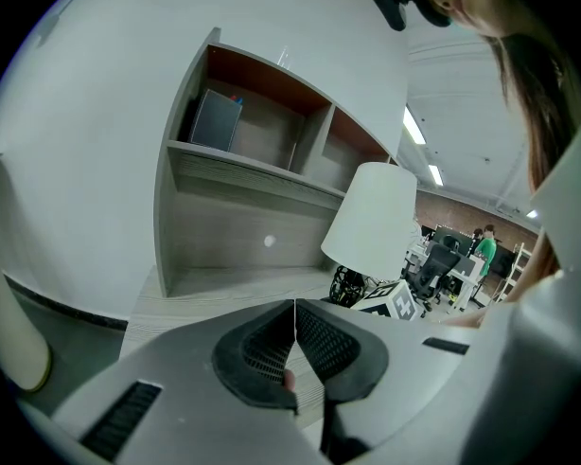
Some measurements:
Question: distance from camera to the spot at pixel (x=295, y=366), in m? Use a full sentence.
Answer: Relative to the camera, the spot at pixel (x=295, y=366) sits at a depth of 0.222m.

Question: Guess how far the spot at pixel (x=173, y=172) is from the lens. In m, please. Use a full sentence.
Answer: From where the picture was taken, the spot at pixel (x=173, y=172) is about 0.251m away.

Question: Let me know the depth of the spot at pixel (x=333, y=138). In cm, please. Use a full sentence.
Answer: The camera sees the spot at pixel (x=333, y=138) at a depth of 44.8cm.

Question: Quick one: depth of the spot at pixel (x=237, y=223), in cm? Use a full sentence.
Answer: Along the camera's viewing axis, the spot at pixel (x=237, y=223) is 42.4cm out.

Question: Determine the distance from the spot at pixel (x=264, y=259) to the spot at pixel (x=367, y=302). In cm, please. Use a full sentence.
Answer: The 3D distance between the spot at pixel (x=264, y=259) and the spot at pixel (x=367, y=302) comes to 39.4cm.

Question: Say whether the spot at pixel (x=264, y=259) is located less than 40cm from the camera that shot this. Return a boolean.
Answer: False

